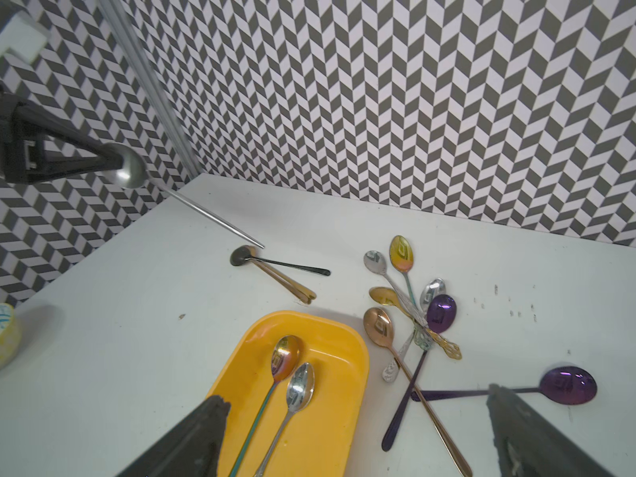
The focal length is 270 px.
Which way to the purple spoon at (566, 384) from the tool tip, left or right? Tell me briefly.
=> From what I can see, right.
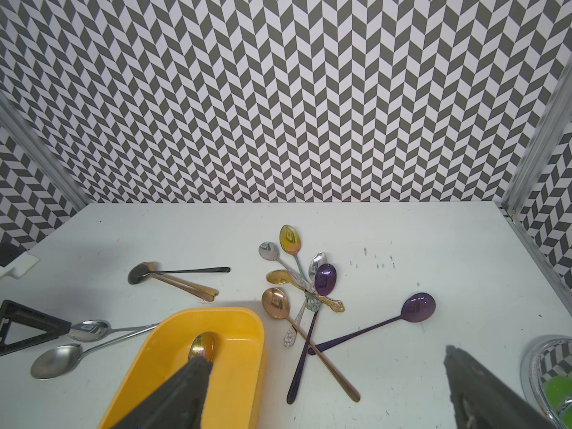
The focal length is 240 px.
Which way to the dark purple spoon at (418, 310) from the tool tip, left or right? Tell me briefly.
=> From what I can see, right.
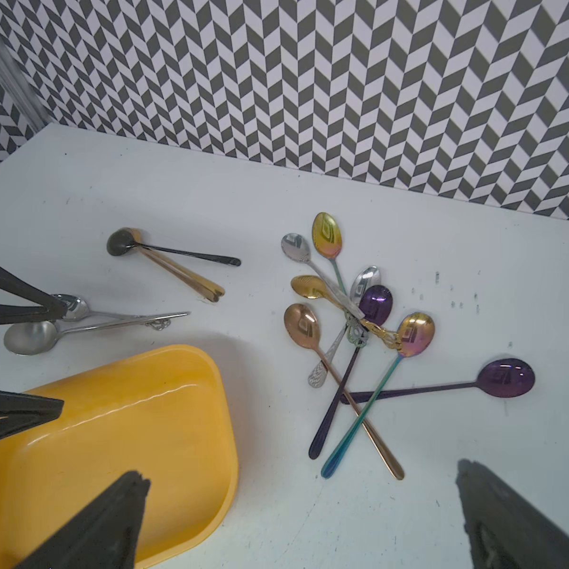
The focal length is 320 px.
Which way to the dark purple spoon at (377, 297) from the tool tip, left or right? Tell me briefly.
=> From what I can see, right.
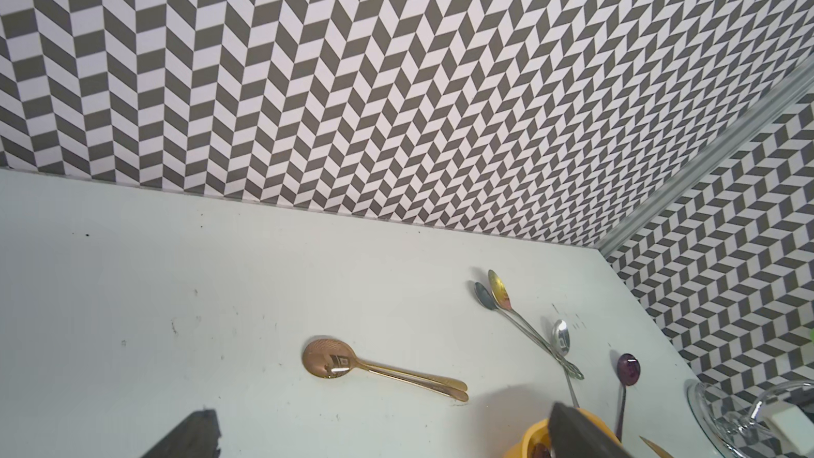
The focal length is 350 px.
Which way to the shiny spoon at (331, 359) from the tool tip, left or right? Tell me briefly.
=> From what I can see, left.
